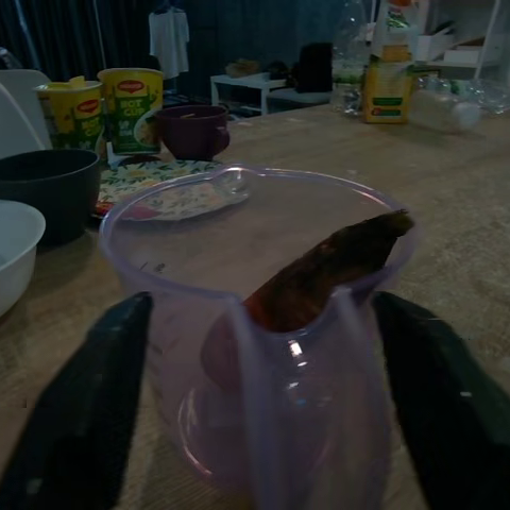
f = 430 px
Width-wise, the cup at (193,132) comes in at 79 mm.
